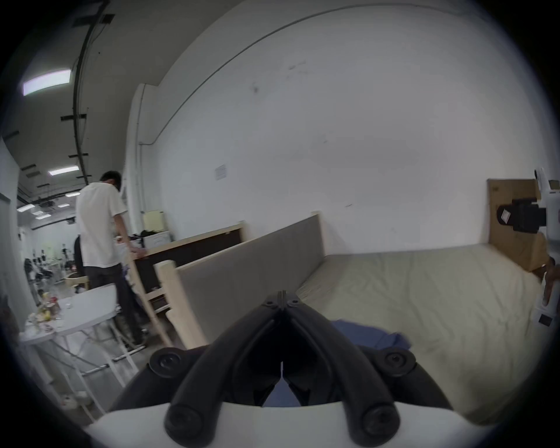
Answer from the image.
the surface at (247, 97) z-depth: 1492 millimeters
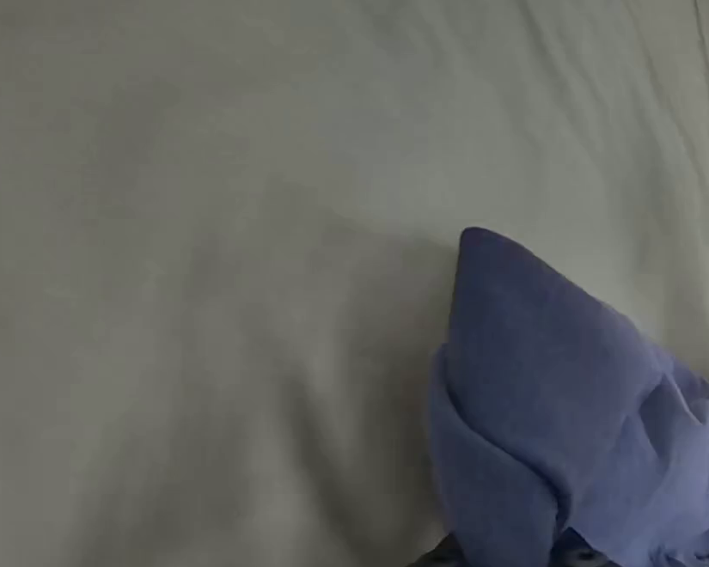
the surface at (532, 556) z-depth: 83 millimeters
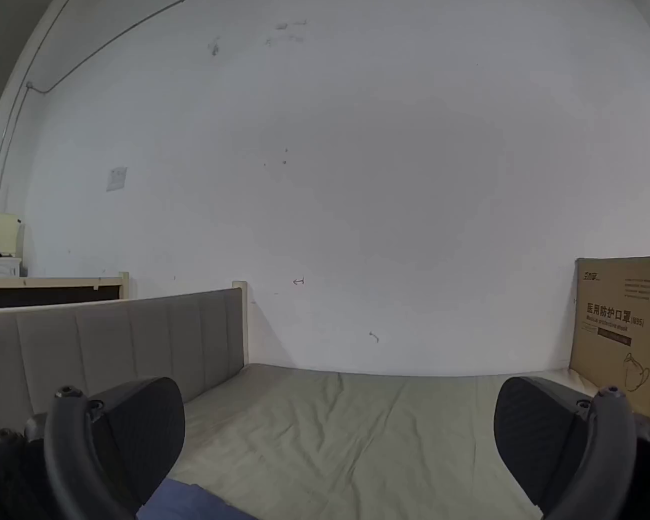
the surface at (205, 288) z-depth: 1357 millimeters
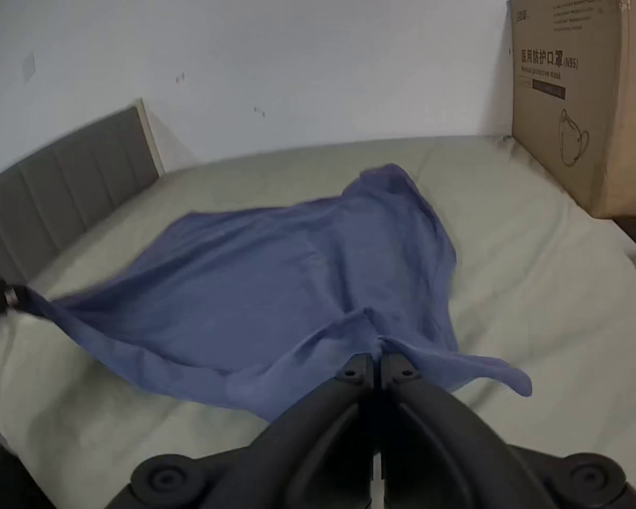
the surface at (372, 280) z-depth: 352 millimeters
